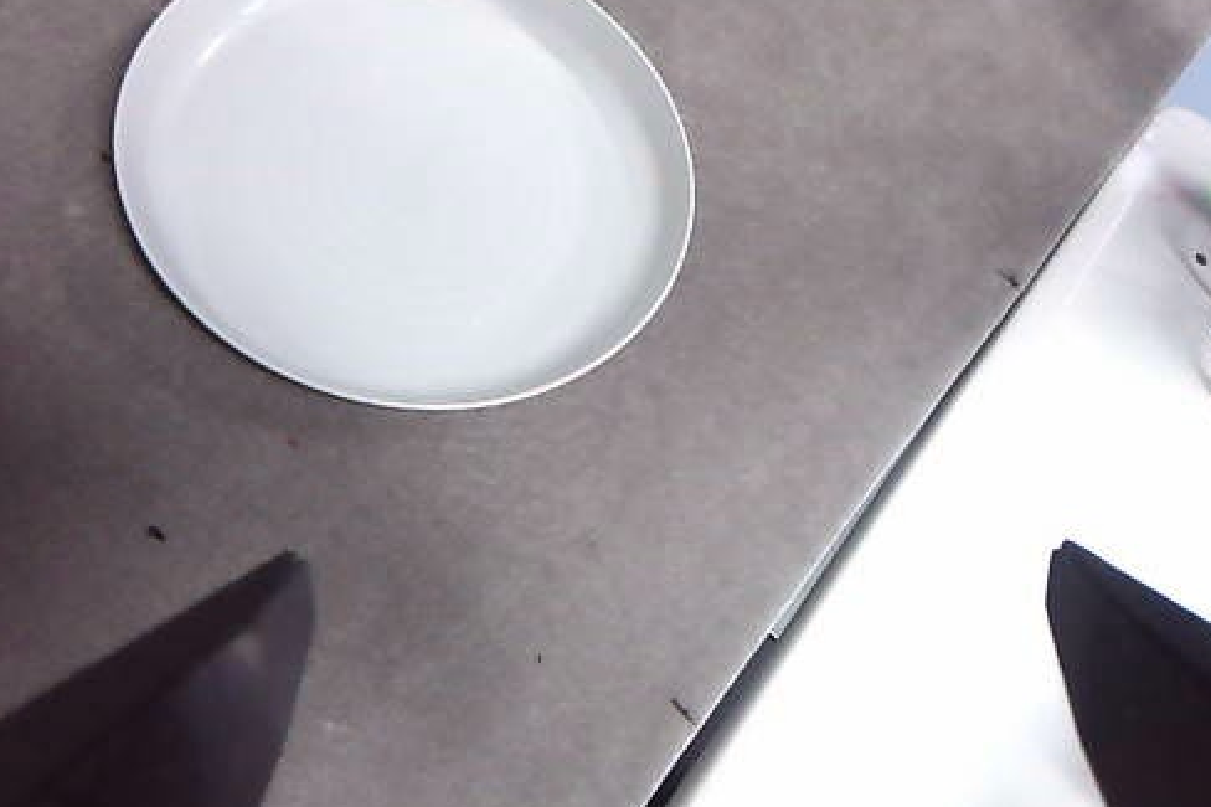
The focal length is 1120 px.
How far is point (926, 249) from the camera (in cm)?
45.0
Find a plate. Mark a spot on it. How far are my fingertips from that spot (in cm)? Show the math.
Where the fingertips would meet: pixel (692, 577), depth ≈ 12.3 cm
Plate: pixel (403, 167), depth ≈ 38.7 cm
Forward = object depth - fingertip depth = 38.7 - 12.3 = 26.4 cm
Right of the fingertips ≈ -9.7 cm
Down from the fingertips ≈ -7.7 cm
Distance = sqrt(forward^2 + right^2 + down^2) = sqrt(26.4^2 + (-9.7)^2 + (-7.7)^2) = 29.2 cm
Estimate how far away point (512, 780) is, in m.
0.318
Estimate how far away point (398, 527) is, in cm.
33.8
